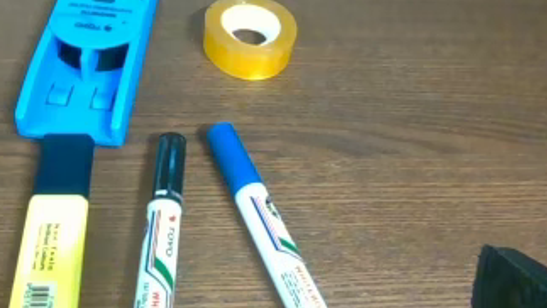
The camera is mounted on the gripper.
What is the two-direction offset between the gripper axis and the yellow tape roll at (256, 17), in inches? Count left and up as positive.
[-0.9, -1.5]
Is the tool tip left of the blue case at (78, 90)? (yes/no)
No.
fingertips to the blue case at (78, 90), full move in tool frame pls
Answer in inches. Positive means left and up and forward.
[2.9, -2.2, 7.3]
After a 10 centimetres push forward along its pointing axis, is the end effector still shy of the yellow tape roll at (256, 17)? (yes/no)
Yes.
